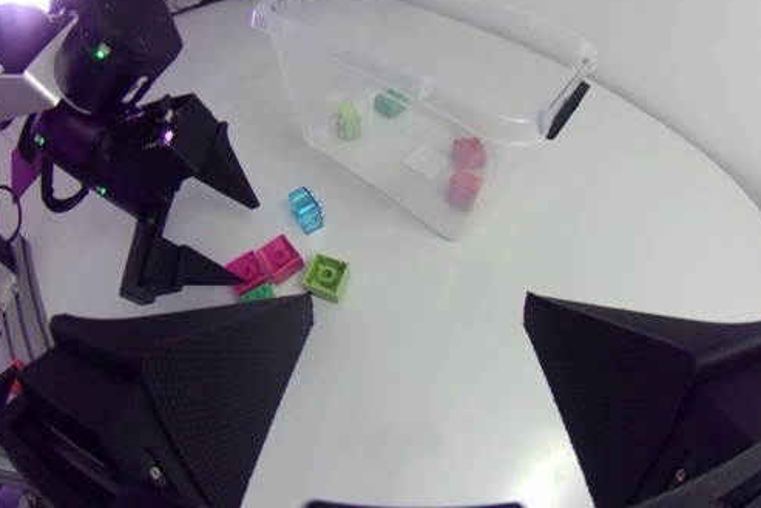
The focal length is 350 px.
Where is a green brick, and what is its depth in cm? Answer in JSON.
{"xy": [324, 281], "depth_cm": 28.5}
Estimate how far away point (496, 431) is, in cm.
24.1
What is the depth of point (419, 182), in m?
0.31
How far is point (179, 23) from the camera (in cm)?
63.0
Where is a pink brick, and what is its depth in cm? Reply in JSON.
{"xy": [280, 258], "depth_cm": 30.1}
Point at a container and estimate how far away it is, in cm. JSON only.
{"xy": [425, 34], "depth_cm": 37.2}
